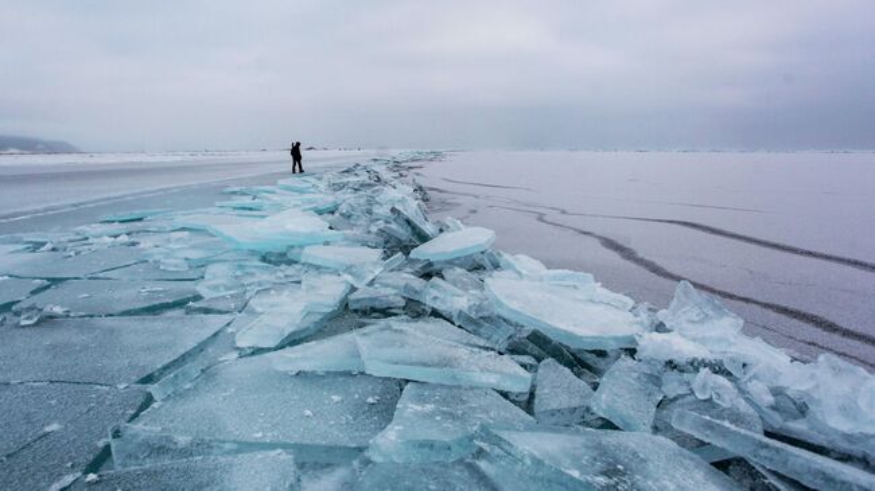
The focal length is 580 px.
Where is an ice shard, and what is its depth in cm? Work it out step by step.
Position in the image: (277, 410)
Edges: (113, 443), (393, 410)
Apparent span = √((393 − 113)² + (443 − 410)²) = 282 px
Real span ≈ 125.0 cm
Depth = focal length × real span / apparent span = 580 × 125.0 / 282 = 257.1 cm
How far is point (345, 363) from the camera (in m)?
2.94
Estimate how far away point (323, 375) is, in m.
2.91
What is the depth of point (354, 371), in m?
2.95
